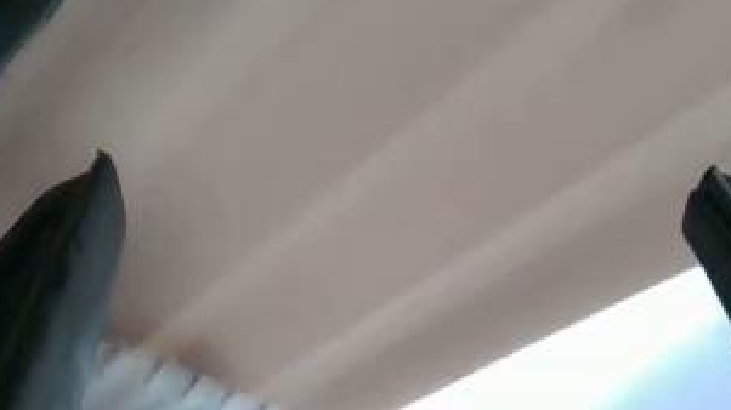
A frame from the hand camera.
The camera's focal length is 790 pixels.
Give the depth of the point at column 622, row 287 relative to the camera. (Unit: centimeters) 86.1
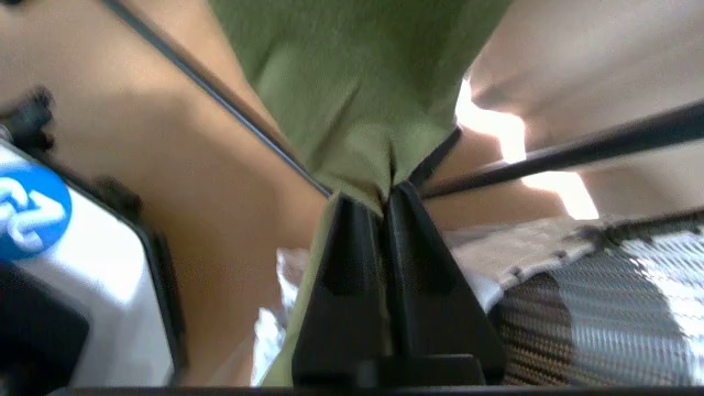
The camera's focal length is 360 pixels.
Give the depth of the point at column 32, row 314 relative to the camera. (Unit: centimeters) 33.0
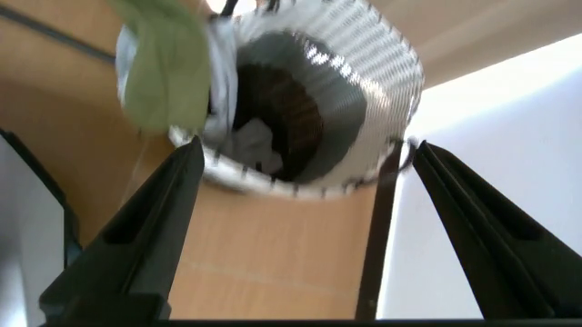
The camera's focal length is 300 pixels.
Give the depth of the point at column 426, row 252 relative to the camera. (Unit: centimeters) 86.3
